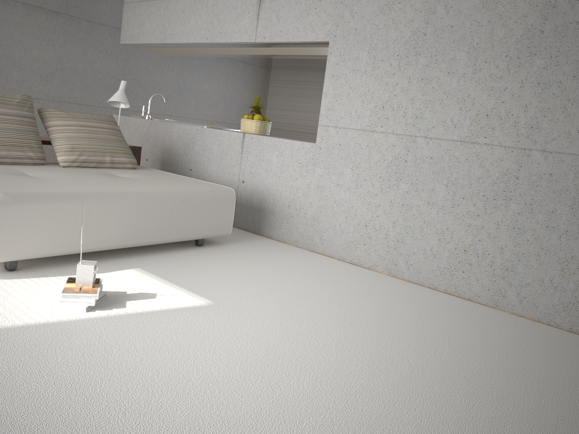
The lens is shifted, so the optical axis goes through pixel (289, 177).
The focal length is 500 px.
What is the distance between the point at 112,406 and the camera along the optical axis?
1.86 meters

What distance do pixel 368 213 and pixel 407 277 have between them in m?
0.63

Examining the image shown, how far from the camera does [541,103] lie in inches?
138

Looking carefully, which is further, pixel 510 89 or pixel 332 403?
pixel 510 89

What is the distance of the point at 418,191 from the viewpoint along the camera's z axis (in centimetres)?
407

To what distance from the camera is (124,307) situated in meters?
2.81

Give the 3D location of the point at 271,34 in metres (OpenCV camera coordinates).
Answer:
(-0.18, -1.44, 5.07)

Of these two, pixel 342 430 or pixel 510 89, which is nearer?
pixel 342 430

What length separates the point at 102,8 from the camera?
7.42m

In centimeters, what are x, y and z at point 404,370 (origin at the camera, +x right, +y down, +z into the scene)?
(57, 96, 247)

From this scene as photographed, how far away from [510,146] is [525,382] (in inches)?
68.3

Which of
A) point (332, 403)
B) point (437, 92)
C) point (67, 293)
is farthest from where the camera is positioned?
point (437, 92)

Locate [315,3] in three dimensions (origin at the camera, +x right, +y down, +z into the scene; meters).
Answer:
(0.25, -1.64, 4.72)

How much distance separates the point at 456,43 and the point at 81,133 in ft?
11.1

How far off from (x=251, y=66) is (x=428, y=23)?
635cm

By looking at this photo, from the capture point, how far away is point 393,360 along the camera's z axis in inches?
101

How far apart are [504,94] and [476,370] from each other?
2024 mm

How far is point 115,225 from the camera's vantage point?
357cm

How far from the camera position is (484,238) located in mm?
3738

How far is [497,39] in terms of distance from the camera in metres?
3.69

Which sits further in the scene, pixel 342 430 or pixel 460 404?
pixel 460 404

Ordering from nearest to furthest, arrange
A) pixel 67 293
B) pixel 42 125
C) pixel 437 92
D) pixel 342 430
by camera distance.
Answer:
1. pixel 342 430
2. pixel 67 293
3. pixel 437 92
4. pixel 42 125

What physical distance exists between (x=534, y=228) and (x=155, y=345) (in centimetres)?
266
